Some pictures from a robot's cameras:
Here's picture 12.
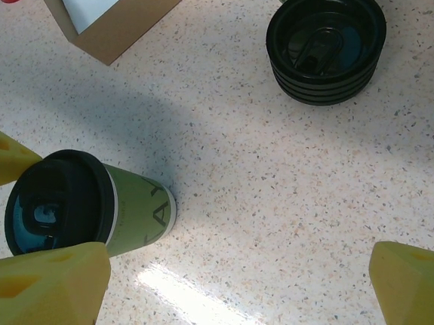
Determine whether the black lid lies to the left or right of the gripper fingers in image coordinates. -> Left
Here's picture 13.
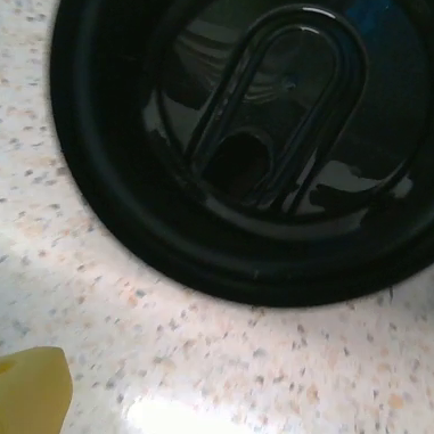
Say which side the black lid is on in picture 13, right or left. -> Right
